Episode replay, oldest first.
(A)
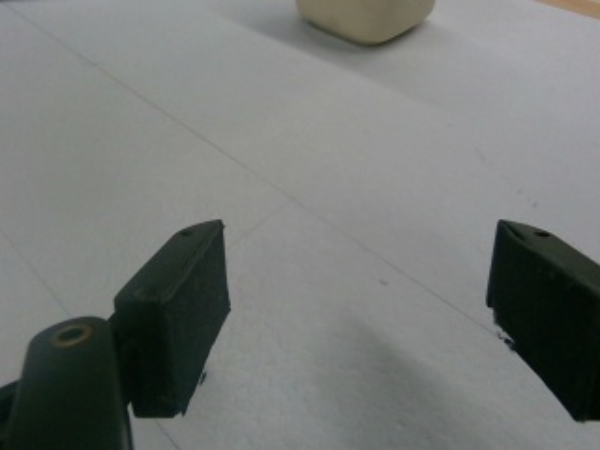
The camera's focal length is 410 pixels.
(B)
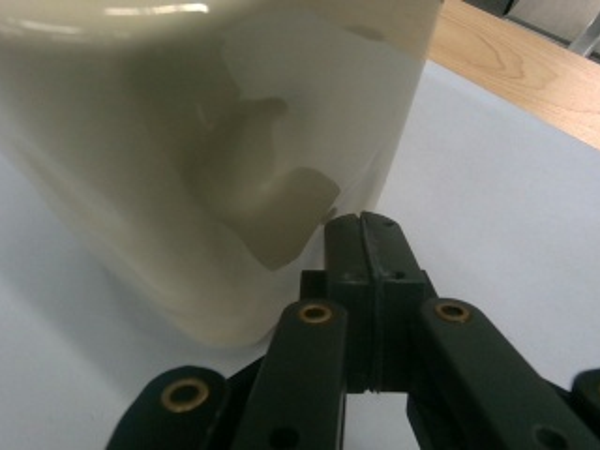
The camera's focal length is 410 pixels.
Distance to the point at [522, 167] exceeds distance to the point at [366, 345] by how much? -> 8.9 cm
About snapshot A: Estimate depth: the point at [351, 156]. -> 19.9 cm
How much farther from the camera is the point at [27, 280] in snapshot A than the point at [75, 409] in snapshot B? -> 3.9 cm
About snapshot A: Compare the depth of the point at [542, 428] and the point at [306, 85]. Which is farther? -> the point at [306, 85]
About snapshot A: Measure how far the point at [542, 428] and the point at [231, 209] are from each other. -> 13.6 cm
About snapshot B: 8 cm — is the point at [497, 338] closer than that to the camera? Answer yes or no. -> yes
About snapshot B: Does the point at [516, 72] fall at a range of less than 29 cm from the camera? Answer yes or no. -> yes
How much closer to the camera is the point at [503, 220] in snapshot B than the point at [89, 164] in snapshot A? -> 4.4 cm
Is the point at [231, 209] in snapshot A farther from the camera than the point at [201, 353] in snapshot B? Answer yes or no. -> yes
